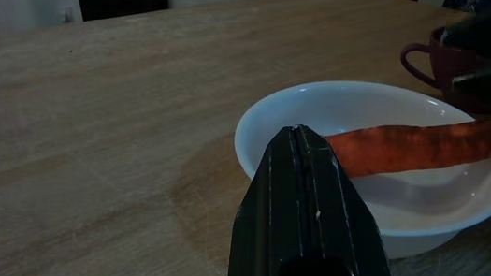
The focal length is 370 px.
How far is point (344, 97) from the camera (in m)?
0.29
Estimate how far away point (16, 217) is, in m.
0.23
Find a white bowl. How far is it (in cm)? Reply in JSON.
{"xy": [421, 209], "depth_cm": 23.4}
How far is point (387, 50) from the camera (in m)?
0.50
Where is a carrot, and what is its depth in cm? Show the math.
Position in the image: (385, 148)
Endpoints: (438, 126), (443, 166)
Size in the image = sqrt((443 - 438)**2 + (166 - 126)**2) = 40 px
True size ~ 2.3 cm
Depth = focal length * true size / size in the image = 370 * 2.3 / 40 = 21.3 cm
